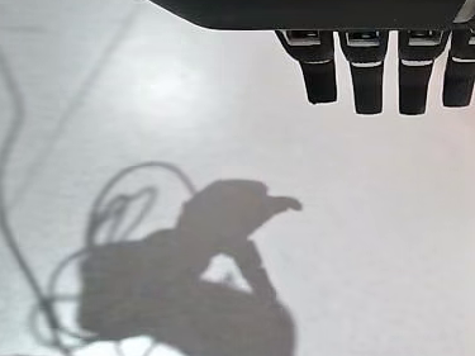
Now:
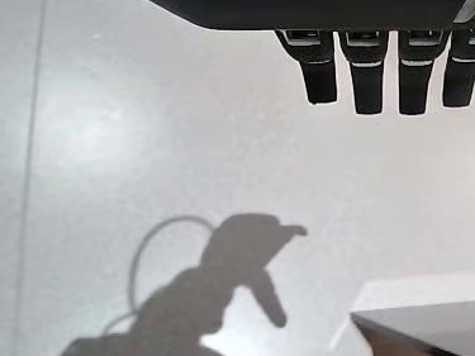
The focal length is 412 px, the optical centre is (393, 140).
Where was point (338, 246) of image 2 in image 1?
[361, 338]
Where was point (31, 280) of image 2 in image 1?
[49, 248]
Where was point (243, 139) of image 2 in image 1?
[312, 181]
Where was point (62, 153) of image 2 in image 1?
[140, 129]
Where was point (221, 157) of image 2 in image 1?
[283, 191]
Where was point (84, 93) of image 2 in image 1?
[187, 78]
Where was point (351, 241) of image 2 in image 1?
[376, 338]
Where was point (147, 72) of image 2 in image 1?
[252, 80]
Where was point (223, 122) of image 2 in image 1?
[301, 156]
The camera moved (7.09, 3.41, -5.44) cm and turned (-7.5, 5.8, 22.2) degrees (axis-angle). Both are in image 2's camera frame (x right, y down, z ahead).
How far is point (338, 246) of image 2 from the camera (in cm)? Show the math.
Same point in image 1: (361, 338)
Lens distortion: small
Corrected for the turn = (361, 338) rotated by (7.5, -5.8, -22.2) degrees = (386, 282)
Disparity in x = 386 - 338 = 48 px
Pixels from centre = 386 - 393 = -7 px
Depth = (focal length * move right - pixels from centre * move ahead) / disparity = (412 * 7.09 - (-7) * (-5.44)) / 48 = (2921.08 - 38.08) / 48 = 2883 / 48 = 60.1 cm
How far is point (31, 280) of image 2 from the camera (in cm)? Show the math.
Same point in image 1: (49, 248)
Lens distortion: small
Corrected for the turn = (49, 248) rotated by (7.5, -5.8, -22.2) degrees = (53, 333)
Disparity in y = 333 - 280 = 53 px
Pixels from centre = 333 - 140 = 193 px
Depth = (focal length * move down - pixels from centre * move ahead) / disparity = (412 * 3.41 - 193 * (-5.44)) / 53 = (1404.92 - (-1049.92)) / 53 = 2454.84 / 53 = 46.3 cm
